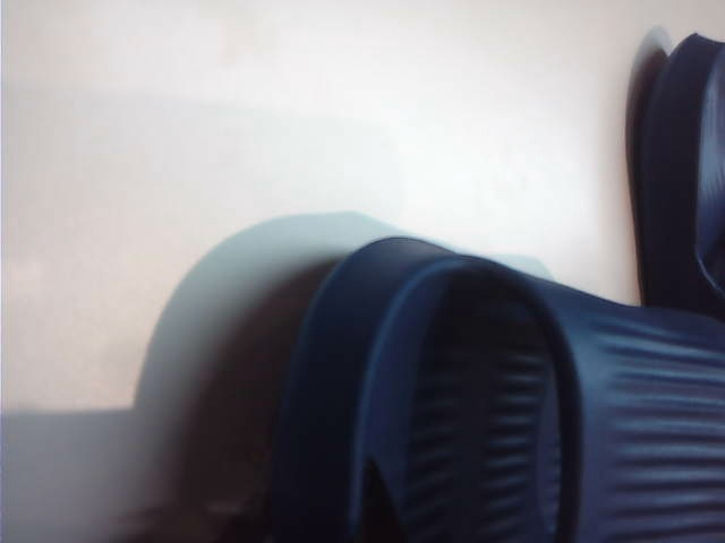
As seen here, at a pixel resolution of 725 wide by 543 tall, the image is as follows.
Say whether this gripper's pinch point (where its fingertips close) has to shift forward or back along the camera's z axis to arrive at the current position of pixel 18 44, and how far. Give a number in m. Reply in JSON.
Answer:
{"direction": "back", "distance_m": 0.021}

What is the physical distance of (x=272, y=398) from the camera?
11.7 centimetres

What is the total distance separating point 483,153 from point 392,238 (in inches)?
2.15

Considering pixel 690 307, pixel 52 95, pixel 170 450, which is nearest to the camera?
pixel 52 95

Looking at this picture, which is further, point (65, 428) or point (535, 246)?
point (535, 246)

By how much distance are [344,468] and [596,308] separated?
8.2 cm

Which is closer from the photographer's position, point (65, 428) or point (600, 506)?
point (65, 428)

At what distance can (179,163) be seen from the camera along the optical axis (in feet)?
0.313

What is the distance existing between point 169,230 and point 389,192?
0.197 ft

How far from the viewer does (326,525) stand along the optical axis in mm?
80

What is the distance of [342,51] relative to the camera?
12.0 centimetres

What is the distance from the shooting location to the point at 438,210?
0.497 feet

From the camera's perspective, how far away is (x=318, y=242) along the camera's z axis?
0.122 metres

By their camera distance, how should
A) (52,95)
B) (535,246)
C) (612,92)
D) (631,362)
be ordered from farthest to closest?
(612,92) > (535,246) > (631,362) > (52,95)

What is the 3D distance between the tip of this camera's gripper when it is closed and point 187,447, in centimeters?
2.9

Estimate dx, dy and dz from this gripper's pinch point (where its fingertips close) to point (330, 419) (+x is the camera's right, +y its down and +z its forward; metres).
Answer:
(0.002, -0.012, -0.004)

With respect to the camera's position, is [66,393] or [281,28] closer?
[66,393]

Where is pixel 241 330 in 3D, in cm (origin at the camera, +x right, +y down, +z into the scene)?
(-2.8, 1.2, 11.0)

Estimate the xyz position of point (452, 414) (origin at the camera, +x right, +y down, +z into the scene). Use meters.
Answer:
(0.022, 0.040, 0.143)

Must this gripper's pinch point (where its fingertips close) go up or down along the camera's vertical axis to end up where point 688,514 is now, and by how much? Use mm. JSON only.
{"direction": "down", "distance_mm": 22}

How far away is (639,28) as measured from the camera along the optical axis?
24.3 cm

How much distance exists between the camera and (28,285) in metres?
0.080

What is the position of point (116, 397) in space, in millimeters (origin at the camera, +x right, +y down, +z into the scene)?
(-45, 22, 92)

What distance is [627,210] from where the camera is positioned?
0.260m

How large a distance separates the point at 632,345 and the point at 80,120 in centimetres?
13.1

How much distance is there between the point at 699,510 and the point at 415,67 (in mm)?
136

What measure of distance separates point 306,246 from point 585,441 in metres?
0.076
